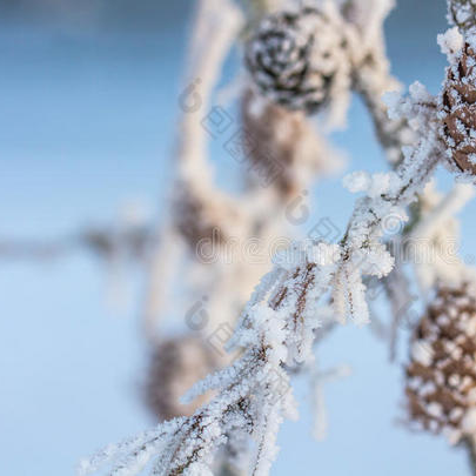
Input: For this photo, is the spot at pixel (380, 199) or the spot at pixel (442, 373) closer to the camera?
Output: The spot at pixel (380, 199), by the look of it.
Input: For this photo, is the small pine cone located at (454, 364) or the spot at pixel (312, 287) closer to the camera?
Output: The spot at pixel (312, 287), by the look of it.
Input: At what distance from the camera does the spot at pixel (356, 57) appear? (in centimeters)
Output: Around 19.6 cm.
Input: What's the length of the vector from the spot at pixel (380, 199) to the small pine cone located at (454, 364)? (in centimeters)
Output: Estimated: 5.7 cm.
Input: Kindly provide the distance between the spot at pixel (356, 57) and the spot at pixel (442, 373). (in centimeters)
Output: About 6.8 cm apart.
